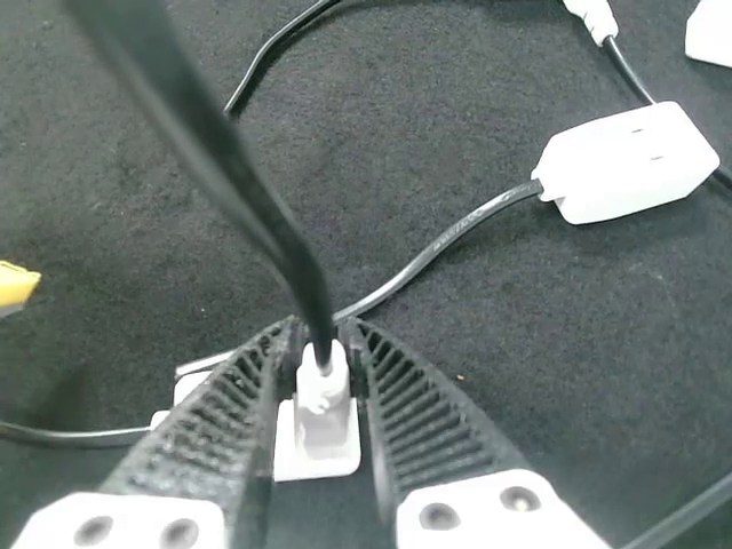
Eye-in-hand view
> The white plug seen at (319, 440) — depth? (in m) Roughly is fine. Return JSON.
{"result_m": 0.13}
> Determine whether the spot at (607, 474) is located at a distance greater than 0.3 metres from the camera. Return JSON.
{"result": false}
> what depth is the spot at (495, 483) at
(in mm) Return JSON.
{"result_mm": 81}
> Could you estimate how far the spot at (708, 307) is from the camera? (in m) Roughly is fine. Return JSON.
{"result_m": 0.16}
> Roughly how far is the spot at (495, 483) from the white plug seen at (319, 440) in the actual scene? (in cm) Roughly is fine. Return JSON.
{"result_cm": 6}
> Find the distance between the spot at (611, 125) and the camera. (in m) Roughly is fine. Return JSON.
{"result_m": 0.17}
